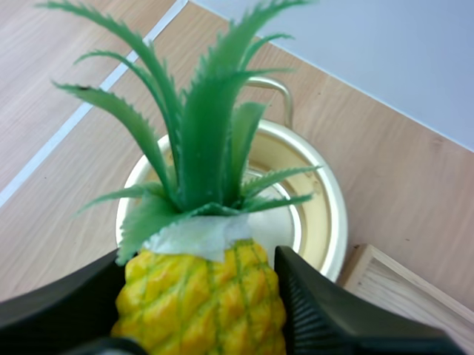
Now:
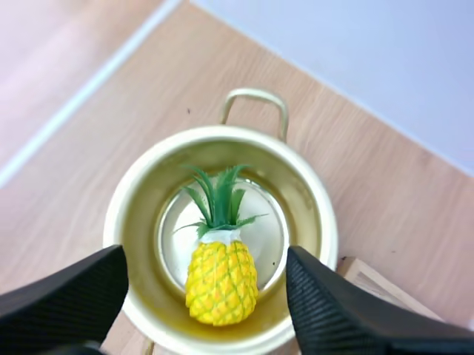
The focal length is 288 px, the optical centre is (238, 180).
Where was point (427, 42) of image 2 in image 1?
[434, 28]
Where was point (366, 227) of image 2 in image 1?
[378, 214]
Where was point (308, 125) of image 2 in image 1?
[315, 115]
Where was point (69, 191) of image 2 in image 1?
[84, 187]
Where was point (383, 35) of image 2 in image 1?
[388, 23]
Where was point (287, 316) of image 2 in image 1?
hidden
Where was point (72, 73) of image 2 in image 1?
[85, 76]
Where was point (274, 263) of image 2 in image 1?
hidden
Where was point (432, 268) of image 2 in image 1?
[450, 255]
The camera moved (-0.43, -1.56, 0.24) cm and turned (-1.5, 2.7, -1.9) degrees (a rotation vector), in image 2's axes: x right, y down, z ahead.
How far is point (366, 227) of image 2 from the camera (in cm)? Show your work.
Same point in image 1: (378, 214)
Lens distortion: small
Without the rotation = (378, 214) rotated by (1.5, -2.7, 1.9) degrees = (360, 210)
Shift in y = 210 − 227 = -17 px
Pixels from centre = 210 − 180 = 30 px
Depth = (focal length × move down − pixels from centre × move ahead) / shift = (288 × (-1.56) − 30 × 0.24) / (-17) = (-449.28 − 7.2) / (-17) = -456.48 / (-17) = 26.9 cm
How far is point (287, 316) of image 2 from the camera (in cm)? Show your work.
Same point in image 1: hidden, so can't triangulate
Estimated depth ≈ 19.1 cm
